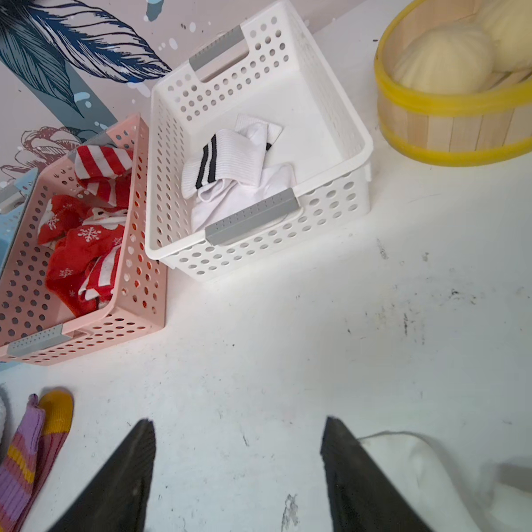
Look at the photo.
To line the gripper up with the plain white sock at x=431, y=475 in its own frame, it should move 12.1 centimetres right and 10.7 centimetres down.
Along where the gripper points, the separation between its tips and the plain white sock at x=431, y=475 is 5.0 centimetres.
